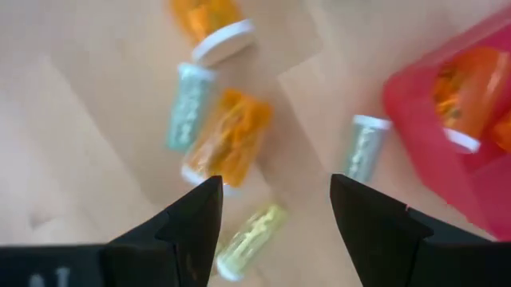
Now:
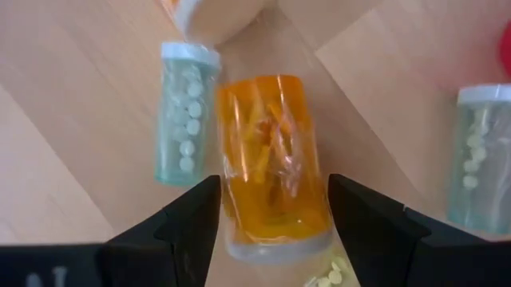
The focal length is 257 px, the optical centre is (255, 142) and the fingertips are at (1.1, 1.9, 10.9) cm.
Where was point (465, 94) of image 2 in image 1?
[357, 118]
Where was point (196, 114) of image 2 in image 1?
[194, 107]
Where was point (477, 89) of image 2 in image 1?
[363, 117]
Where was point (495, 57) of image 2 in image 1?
[379, 99]
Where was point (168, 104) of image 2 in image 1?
[178, 99]
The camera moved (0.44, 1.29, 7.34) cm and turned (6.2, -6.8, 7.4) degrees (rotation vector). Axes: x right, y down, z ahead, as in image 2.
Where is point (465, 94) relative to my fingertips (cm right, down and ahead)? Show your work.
Same point in image 1: (357, 118)
Lens distortion: small
Without the rotation = (357, 118) rotated by (-6.2, 6.8, -7.4) degrees = (391, 130)
Shift in x = 391 - 465 = -74 px
Pixels from centre = 391 - 255 = 136 px
Depth = (focal length * move right - pixels from centre * move ahead) / shift = (257 * 0.44 - 136 * 7.34) / (-74) = (113.08 - 998.24) / (-74) = -885.16 / (-74) = 12.0 cm
Right of the camera ~ 10.0 cm
Down from the camera ~ -2.3 cm
Offset = (right, down, depth) - fingertips = (10.0, -2.3, 12.0) - (1.1, 1.9, 10.9) = (8.9, -4.2, 1.1) cm
Between the fingers? no
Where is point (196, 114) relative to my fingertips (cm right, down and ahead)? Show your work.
Same point in image 1: (194, 107)
Lens distortion: small
Without the rotation = (194, 107) rotated by (-6.2, 6.8, -7.4) degrees = (224, 141)
Shift in x = 224 - 196 = 28 px
Pixels from centre = 224 - 255 = -31 px
Depth = (focal length * move right - pixels from centre * move ahead) / shift = (257 * 0.44 - (-31) * 7.34) / 28 = (113.08 - (-227.54)) / 28 = 340.62 / 28 = 12.2 cm
Right of the camera = (x - centre x) * depth / focal length = (196 - 255) * 12.2 / 257 = -2.8 cm
Down from the camera = (y - centre y) * depth / focal length = (114 - 142) * 12.2 / 257 = -1.3 cm
Offset = (right, down, depth) - fingertips = (-2.8, -1.3, 12.2) - (1.1, 1.9, 10.9) = (-3.9, -3.2, 1.3) cm
Between the fingers? no
